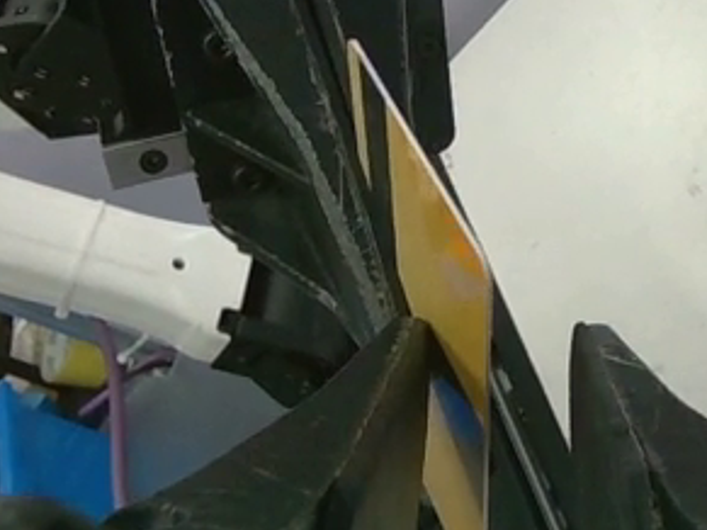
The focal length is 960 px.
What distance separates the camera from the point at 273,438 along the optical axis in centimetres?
9.8

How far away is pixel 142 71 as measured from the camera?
8.57 inches

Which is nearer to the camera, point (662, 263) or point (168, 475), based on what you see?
point (662, 263)

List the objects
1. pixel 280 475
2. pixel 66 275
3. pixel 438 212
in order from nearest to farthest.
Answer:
1. pixel 280 475
2. pixel 438 212
3. pixel 66 275

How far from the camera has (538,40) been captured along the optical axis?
27.01 inches

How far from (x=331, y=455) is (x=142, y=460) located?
820 millimetres

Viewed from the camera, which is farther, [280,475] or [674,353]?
[674,353]

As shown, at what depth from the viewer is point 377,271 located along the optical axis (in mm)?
157

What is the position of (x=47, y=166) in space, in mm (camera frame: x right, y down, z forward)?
(-243, -81, 819)

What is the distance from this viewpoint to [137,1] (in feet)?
0.68

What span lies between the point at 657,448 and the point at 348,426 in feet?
0.10

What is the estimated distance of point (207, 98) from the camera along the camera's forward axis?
0.20m

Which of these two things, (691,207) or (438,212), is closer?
(438,212)

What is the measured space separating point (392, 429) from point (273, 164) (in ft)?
0.33

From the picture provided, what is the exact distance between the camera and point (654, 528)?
69 millimetres

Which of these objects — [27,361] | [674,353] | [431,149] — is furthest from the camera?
[27,361]

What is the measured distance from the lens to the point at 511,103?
0.68 meters

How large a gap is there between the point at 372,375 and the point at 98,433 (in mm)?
854

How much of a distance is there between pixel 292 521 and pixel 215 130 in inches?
5.47

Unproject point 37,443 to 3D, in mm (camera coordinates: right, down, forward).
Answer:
(-256, 146, 849)

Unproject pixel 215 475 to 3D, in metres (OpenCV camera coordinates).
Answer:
(-0.012, 0.019, 0.090)

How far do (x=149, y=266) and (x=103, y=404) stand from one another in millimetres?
461

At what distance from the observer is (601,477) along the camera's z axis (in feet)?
0.31
